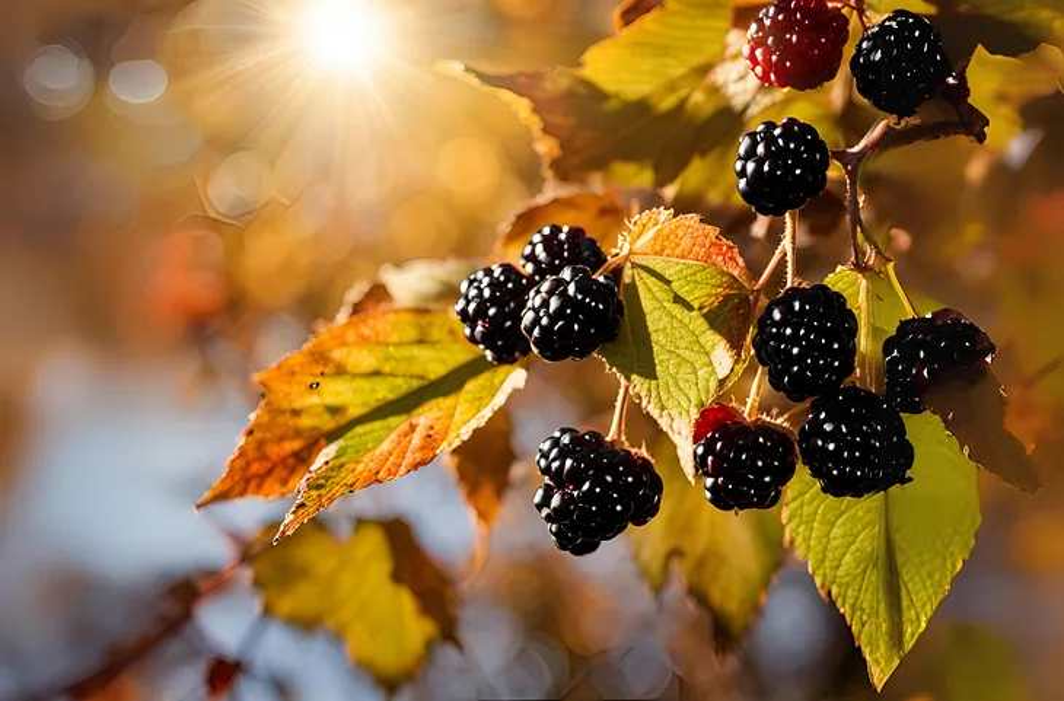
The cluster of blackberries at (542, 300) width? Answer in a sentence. The estimated width of the cluster of blackberries at (542, 300) is 3.1 cm.
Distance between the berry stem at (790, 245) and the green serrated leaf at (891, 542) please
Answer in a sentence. The actual distance between the berry stem at (790, 245) and the green serrated leaf at (891, 542) is close to 6.3 cm.
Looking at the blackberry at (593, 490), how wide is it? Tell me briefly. The true width of the blackberry at (593, 490) is 2.3 cm.
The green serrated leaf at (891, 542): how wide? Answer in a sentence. In reality, the green serrated leaf at (891, 542) is 4.3 cm wide.
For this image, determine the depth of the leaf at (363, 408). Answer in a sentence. The leaf at (363, 408) lies at roughly 29.9 cm from the camera.
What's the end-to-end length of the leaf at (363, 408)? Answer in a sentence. The longest side of the leaf at (363, 408) is approximately 7.0 cm.
